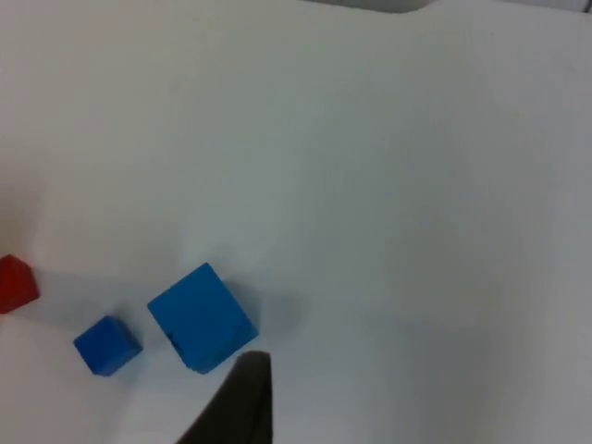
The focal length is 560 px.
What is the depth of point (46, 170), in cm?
45.6
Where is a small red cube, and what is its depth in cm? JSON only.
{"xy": [16, 283], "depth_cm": 39.8}
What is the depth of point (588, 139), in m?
0.442
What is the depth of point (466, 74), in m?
0.468
